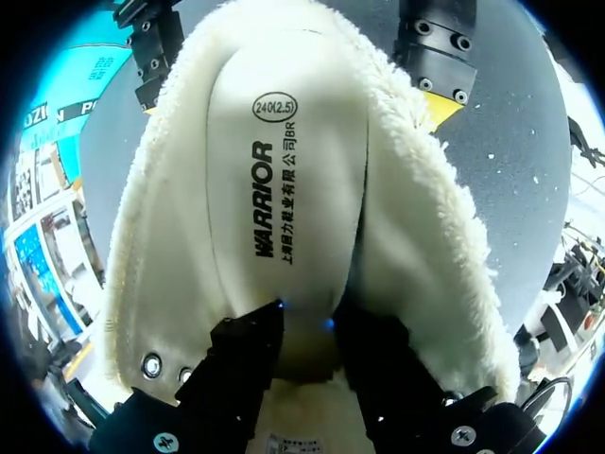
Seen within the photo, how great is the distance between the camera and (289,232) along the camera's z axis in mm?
80

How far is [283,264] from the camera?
0.087 metres

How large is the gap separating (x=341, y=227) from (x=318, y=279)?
27 millimetres

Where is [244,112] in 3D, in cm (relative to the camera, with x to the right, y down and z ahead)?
(-2.3, -4.3, 6.0)

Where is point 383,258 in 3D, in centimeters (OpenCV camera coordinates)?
(2.7, 1.0, 6.8)

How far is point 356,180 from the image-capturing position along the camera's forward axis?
6.6 cm

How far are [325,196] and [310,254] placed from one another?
26mm

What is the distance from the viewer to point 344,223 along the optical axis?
0.242 ft

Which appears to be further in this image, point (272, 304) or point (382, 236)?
point (272, 304)

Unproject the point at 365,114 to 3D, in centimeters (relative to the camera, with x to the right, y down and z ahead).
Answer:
(1.9, -3.8, 5.5)

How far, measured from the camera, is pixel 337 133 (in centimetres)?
6.0

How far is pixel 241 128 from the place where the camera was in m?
0.064

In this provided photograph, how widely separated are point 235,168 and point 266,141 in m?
0.017

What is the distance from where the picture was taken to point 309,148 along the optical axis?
64 millimetres

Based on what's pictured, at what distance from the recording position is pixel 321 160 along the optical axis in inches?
2.55

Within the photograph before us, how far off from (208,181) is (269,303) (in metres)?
0.064

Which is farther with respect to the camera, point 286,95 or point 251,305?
point 251,305

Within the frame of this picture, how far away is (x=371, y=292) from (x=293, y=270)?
0.116 ft

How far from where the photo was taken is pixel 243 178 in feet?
0.240

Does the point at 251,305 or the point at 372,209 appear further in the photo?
the point at 251,305
